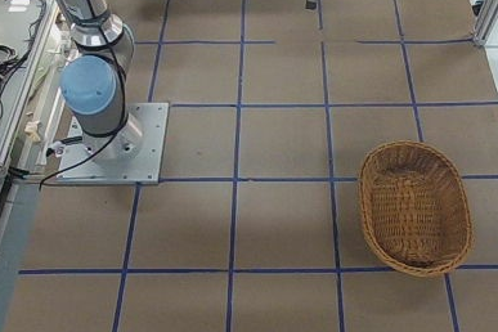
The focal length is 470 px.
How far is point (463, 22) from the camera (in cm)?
145.7
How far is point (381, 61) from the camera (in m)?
1.384
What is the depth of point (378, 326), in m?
1.001
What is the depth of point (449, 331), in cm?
99.3
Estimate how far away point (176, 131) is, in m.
1.261
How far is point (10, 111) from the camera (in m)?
2.157
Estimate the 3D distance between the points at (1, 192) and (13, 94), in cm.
49.6
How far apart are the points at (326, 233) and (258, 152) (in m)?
0.288
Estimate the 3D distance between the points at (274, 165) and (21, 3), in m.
2.196
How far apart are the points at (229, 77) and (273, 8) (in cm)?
32.2
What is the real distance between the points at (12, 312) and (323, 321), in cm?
67.2
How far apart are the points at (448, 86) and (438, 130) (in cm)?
16.5
